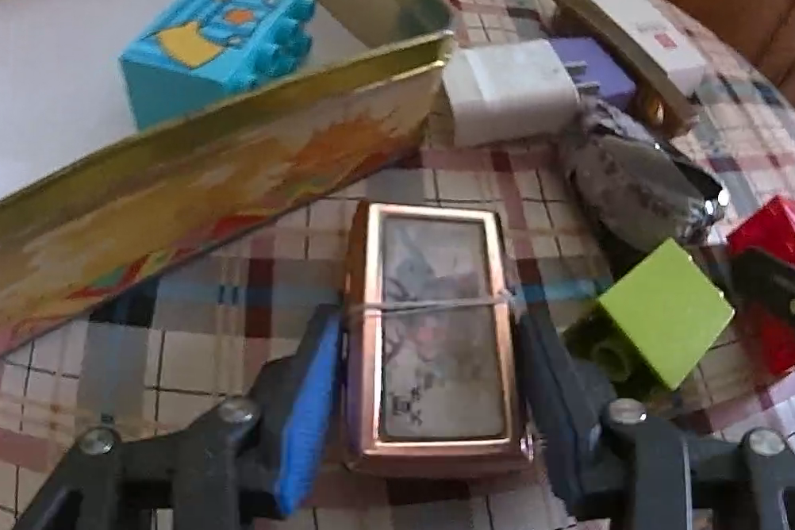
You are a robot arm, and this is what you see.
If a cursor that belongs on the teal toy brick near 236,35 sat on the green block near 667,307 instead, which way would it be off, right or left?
Right.
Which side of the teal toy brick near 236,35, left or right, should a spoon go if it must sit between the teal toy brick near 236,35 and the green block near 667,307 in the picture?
Right.
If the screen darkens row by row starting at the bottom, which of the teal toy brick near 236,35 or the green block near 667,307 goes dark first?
The green block.
